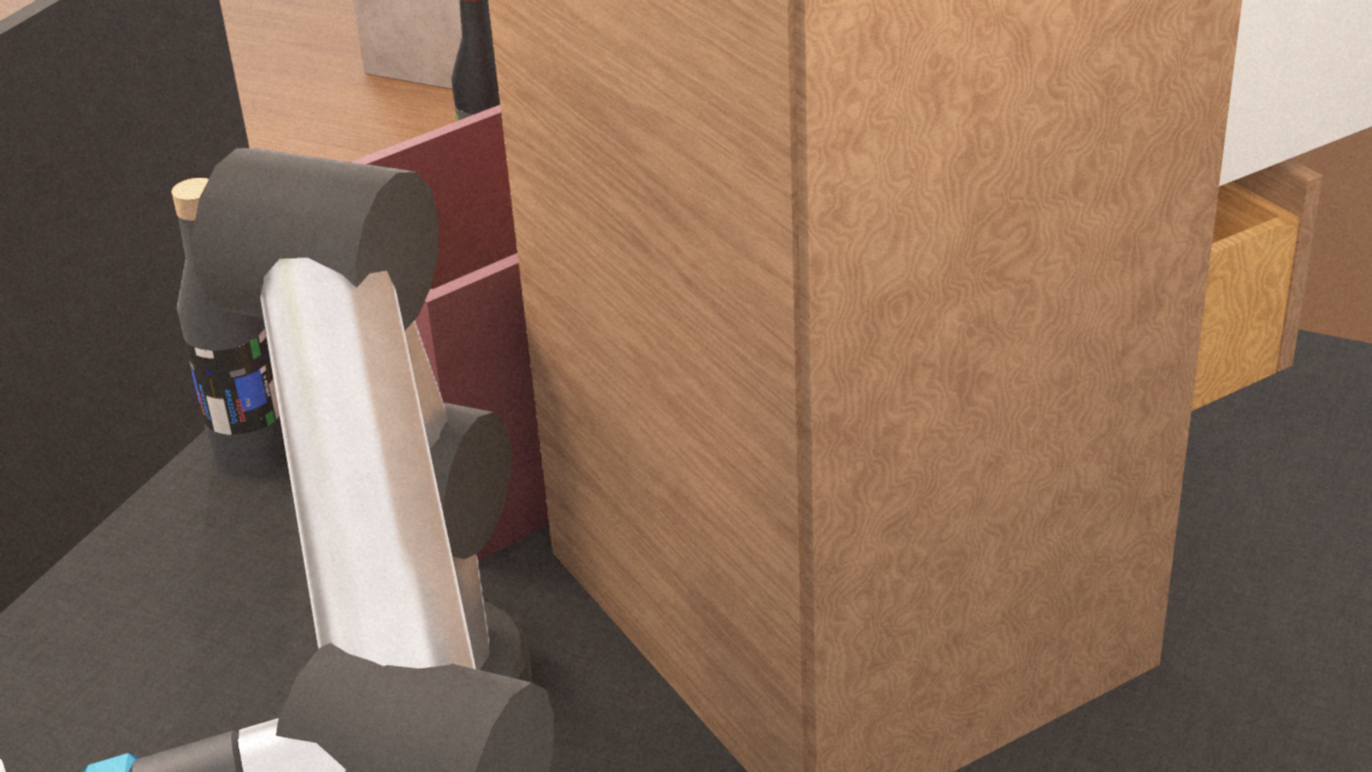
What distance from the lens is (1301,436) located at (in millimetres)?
1421

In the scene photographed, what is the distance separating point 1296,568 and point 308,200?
72.6cm

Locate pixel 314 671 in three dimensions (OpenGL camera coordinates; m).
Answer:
(-0.162, -0.125, -0.836)

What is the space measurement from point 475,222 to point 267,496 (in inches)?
10.19

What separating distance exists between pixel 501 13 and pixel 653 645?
0.415 m

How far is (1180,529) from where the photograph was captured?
134.0 centimetres

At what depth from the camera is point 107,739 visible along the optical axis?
122.3 centimetres

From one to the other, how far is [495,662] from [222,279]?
0.347 metres

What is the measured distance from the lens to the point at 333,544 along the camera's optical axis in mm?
874

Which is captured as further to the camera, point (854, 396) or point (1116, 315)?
point (1116, 315)

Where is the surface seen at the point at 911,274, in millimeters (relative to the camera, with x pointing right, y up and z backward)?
(110, 54, -938)

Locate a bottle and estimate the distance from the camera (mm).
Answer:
(227, 366), 1387 mm

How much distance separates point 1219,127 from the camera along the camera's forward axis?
39.70 inches

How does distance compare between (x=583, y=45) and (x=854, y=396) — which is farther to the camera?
(x=583, y=45)

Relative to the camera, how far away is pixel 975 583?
108.5cm

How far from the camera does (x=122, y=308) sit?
6.021ft

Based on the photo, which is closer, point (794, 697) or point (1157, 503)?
point (794, 697)

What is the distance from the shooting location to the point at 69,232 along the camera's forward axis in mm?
1746
